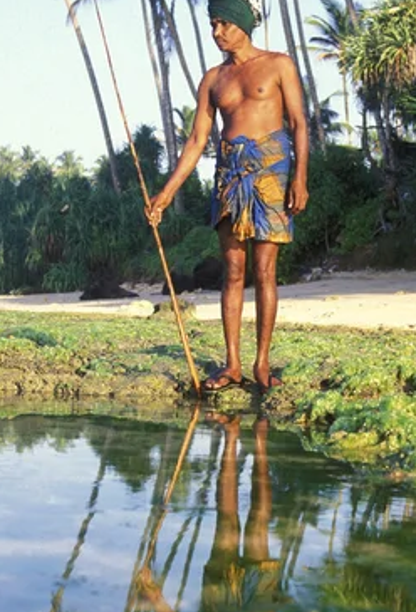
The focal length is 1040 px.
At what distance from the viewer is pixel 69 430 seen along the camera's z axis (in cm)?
395

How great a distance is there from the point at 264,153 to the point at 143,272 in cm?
1885

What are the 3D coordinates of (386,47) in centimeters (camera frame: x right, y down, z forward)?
(264, -382, 1551)

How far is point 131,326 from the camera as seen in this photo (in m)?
8.47

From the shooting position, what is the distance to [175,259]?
21.9 meters

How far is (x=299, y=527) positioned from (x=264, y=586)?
0.47 meters

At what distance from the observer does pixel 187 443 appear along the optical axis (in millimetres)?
3646

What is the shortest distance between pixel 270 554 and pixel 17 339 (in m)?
4.48

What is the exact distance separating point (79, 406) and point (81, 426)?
25.6 inches

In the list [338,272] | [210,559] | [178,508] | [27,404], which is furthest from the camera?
[338,272]

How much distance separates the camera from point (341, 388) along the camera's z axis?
4513 mm

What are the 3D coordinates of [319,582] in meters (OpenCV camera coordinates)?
(0.22, 0.54, 2.01)

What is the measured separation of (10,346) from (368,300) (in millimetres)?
5877

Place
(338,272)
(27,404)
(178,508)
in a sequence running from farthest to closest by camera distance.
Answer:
(338,272) → (27,404) → (178,508)

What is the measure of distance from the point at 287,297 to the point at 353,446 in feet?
34.3

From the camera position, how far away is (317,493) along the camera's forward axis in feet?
9.26

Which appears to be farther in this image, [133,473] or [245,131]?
[245,131]

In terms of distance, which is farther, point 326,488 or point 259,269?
point 259,269

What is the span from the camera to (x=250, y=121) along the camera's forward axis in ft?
15.9

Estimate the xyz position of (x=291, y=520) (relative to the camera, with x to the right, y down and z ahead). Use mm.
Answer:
(201, 519, 2503)

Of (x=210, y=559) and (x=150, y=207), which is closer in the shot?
(x=210, y=559)

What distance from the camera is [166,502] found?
2704 mm

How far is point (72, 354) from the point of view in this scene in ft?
20.1
